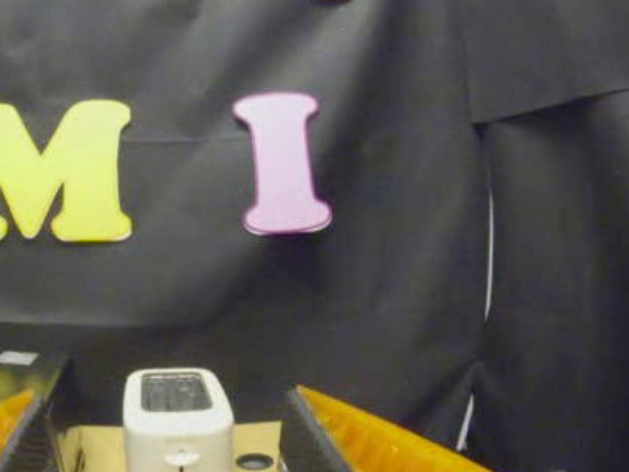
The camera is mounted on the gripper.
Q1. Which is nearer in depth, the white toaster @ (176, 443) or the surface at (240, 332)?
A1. the white toaster @ (176, 443)

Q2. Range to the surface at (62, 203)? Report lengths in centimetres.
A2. about 80.8 cm

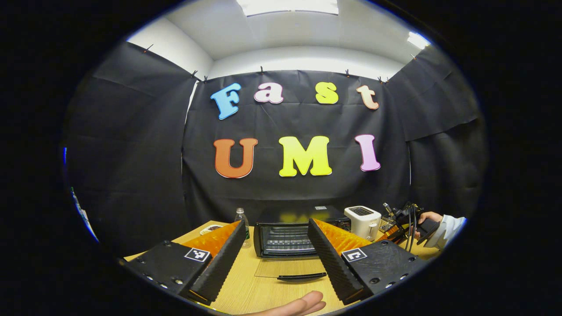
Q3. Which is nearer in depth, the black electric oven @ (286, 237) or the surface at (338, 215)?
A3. the surface at (338, 215)

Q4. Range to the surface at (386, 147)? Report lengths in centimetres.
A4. about 77.9 cm

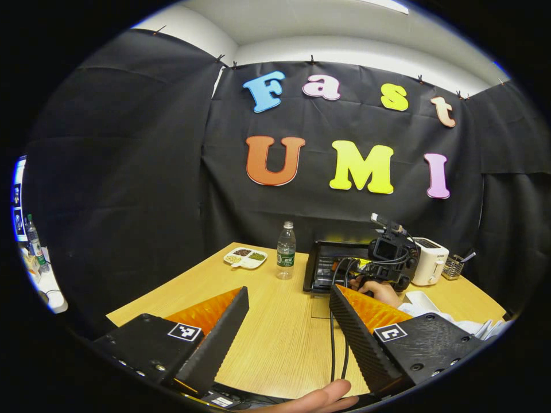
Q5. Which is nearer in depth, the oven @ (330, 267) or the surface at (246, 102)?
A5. the oven @ (330, 267)

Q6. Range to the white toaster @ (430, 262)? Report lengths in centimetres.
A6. about 40.1 cm

